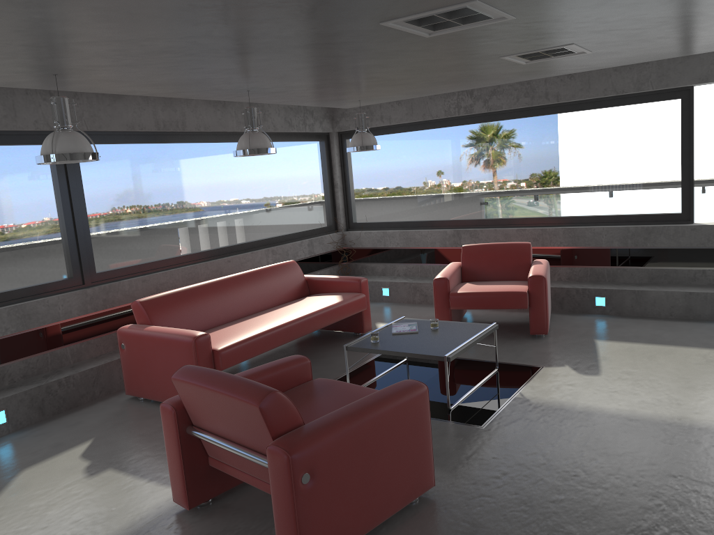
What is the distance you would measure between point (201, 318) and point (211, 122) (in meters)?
2.52

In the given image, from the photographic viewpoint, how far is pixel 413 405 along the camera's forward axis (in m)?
3.34

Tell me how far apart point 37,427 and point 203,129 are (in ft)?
11.9

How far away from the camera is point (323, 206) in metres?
9.24

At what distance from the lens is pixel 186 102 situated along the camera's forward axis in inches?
271

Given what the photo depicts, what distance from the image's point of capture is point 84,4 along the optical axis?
2576 millimetres

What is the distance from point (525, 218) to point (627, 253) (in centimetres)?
132

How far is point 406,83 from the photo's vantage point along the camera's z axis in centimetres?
590

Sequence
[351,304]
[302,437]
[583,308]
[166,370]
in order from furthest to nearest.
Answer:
1. [583,308]
2. [351,304]
3. [166,370]
4. [302,437]

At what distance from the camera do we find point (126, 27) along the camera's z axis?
2996 millimetres

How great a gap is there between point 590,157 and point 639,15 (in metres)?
3.85

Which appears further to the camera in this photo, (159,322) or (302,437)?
(159,322)

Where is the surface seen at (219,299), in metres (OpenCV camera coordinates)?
(-1.38, 0.32, 6.19)

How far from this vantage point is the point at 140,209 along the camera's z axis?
6577 mm

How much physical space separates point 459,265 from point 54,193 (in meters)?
4.37

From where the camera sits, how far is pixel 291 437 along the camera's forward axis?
286 cm

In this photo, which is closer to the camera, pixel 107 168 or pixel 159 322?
pixel 159 322

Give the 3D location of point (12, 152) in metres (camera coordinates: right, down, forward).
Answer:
(-3.04, -1.02, 5.47)

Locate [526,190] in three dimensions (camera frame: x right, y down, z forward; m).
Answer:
(2.17, -0.99, 7.92)

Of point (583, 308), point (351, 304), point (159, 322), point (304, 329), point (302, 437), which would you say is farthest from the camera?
point (583, 308)

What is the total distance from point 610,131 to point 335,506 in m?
5.96

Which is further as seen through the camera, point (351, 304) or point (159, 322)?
point (351, 304)

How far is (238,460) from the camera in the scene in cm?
331
